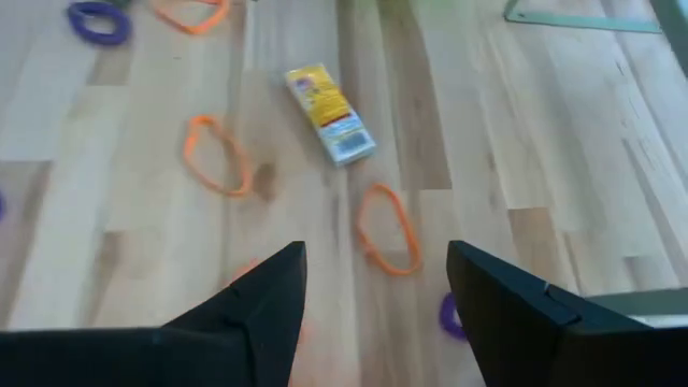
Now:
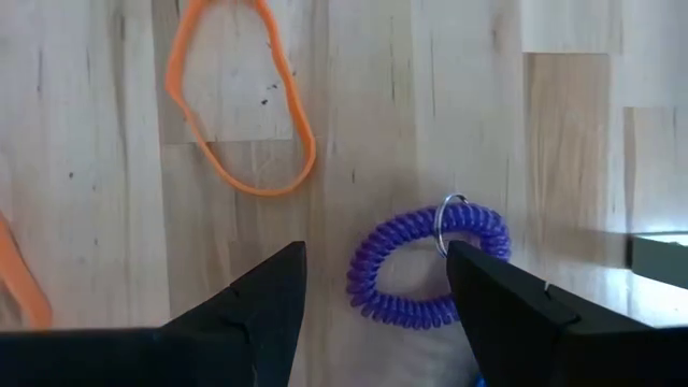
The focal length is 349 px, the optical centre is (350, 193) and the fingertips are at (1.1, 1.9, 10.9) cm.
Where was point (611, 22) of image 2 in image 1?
[545, 193]
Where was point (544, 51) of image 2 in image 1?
[517, 207]
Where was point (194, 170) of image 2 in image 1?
[366, 263]
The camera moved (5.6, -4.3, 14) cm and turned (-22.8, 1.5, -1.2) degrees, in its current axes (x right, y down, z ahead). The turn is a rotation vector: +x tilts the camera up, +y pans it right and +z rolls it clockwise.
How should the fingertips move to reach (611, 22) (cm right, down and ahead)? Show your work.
Match in image 1: (545, 193)
Lens distortion: small
With the camera's turn undone = (545, 193) rotated by (22.8, -1.5, 1.2) degrees = (550, 52)
Parallax in x = 550 - 611 = -61 px
Pixels from centre = 550 - 350 = 200 px
Depth = (focal length · move right - pixels from centre · move ahead) / parallax = (349 · 5.6 - 200 · 14) / (-61) = (1954.4 - 2800) / (-61) = -845.6 / (-61) = 13.9 cm
Right of the camera = (x - centre x) · depth / focal length = (611 - 350) · 13.9 / 349 = 10.4 cm
Down from the camera = (y - centre y) · depth / focal length = (22 - 193) · 13.9 / 349 = -6.8 cm
Offset = (right, down, depth) - fingertips = (10.4, -6.8, 13.9) - (1.1, 1.9, 10.9) = (9.3, -8.7, 3.0) cm
Is that point where the fingertips would close? no
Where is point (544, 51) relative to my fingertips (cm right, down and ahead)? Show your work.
Match in image 1: (517, 207)
Lens distortion: small, but there's too little parallax to triangulate reliably
Depth by eye ≈ 13.3 cm
Right of the camera = (x - centre x) · depth / focal length = (544 - 350) · 13.3 / 349 = 7.4 cm
Down from the camera = (y - centre y) · depth / focal length = (51 - 193) · 13.3 / 349 = -5.4 cm
Offset = (right, down, depth) - fingertips = (7.4, -5.4, 13.3) - (1.1, 1.9, 10.9) = (6.3, -7.3, 2.4) cm
Is that point where the fingertips would close? no
